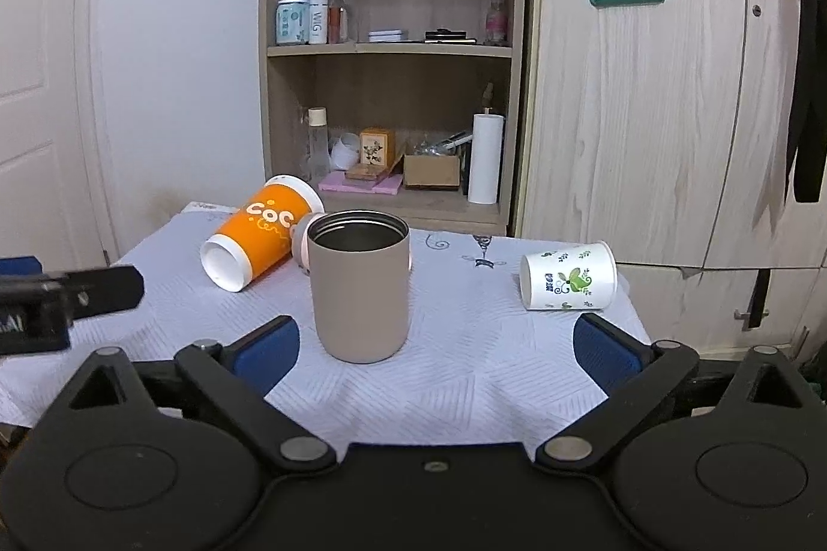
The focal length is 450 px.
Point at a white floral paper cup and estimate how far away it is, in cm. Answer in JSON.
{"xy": [569, 277], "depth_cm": 40.5}
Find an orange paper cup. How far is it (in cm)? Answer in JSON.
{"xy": [260, 231], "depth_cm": 44.2}
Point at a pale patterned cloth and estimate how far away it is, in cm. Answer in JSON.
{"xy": [488, 374], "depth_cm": 34.7}
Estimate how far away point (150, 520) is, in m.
0.036
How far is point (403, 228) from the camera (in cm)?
34.2
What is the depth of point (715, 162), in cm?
71.6
